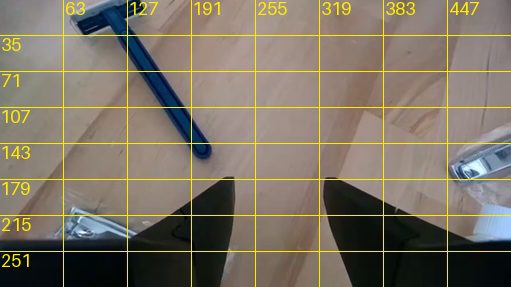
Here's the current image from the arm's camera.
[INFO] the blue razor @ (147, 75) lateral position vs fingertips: left: 7.2 cm
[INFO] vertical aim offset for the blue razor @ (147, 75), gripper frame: up: 4.3 cm
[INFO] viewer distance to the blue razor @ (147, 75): 14.4 cm
